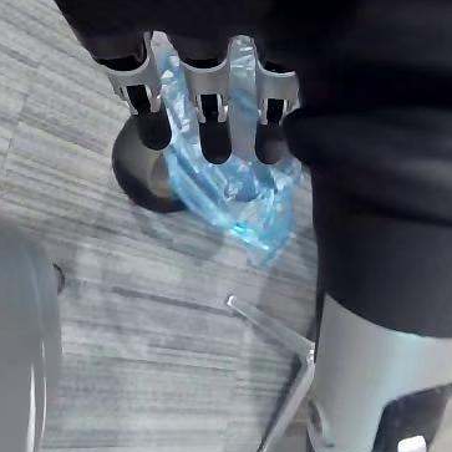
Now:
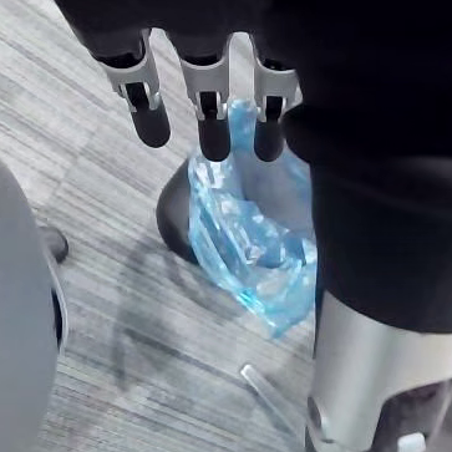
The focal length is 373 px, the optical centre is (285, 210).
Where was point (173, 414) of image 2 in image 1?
[175, 352]
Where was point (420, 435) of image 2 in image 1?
on the gripper
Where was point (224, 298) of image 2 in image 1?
[198, 240]
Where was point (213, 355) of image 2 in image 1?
[200, 295]
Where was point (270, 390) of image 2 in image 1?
[257, 313]
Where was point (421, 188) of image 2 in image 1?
on the gripper
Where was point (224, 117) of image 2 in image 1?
on the gripper
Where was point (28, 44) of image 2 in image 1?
out of view
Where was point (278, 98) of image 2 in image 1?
on the gripper
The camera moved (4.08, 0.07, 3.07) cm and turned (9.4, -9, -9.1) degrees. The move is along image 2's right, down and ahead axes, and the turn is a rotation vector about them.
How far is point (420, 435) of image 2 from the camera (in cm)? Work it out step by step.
Match in image 1: it moves with the camera, so can't triangulate
Depth by eye ~ 7.0 cm
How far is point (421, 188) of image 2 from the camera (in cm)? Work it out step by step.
Match in image 1: it moves with the camera, so can't triangulate
Depth by eye ~ 4.9 cm
